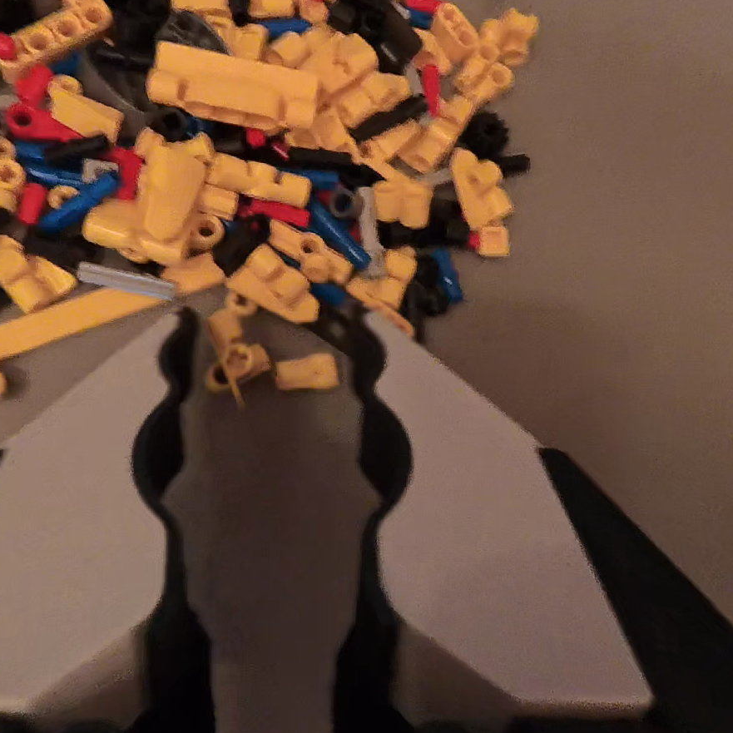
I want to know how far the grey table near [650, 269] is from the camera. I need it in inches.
Depth: 8.8 inches.
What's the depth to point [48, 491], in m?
About 0.081 meters from the camera.
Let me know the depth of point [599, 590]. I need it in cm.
7.8 centimeters or so.
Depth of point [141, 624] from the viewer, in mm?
Depth: 67 millimeters.
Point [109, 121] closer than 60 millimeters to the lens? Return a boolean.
False
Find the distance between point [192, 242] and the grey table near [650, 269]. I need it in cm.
Roughly 14.2 centimeters.
